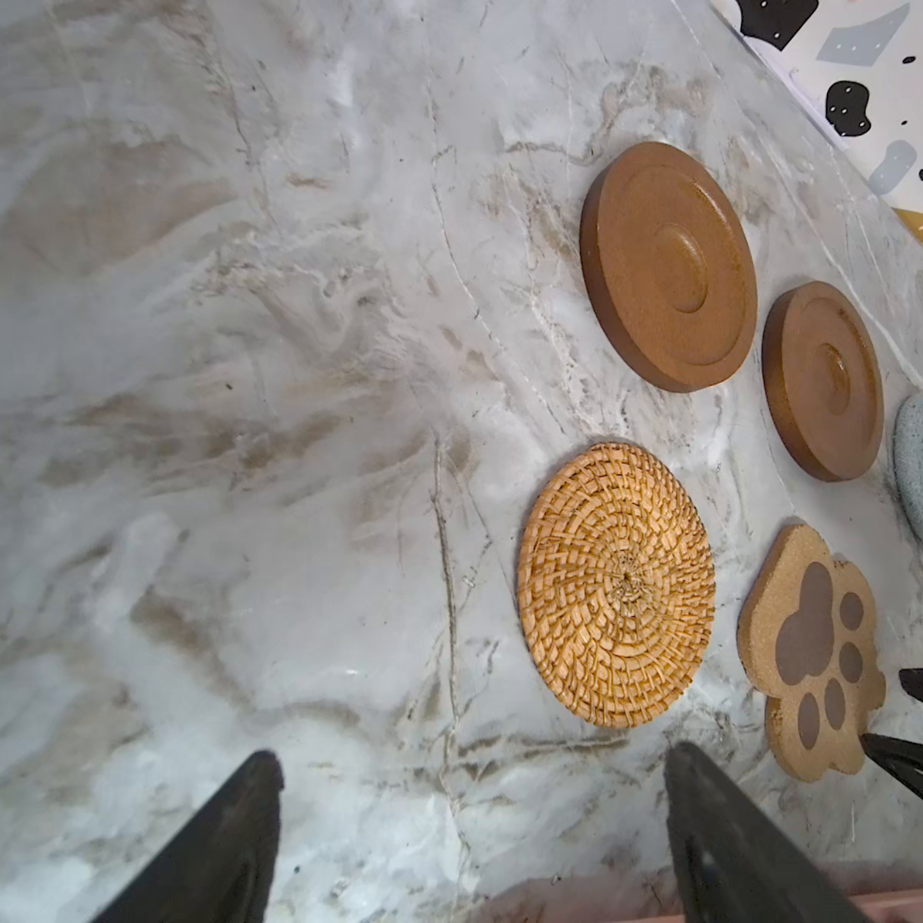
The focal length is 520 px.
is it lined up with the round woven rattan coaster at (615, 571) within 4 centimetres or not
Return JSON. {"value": false}
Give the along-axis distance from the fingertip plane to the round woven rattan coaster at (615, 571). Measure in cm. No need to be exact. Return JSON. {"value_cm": 11}
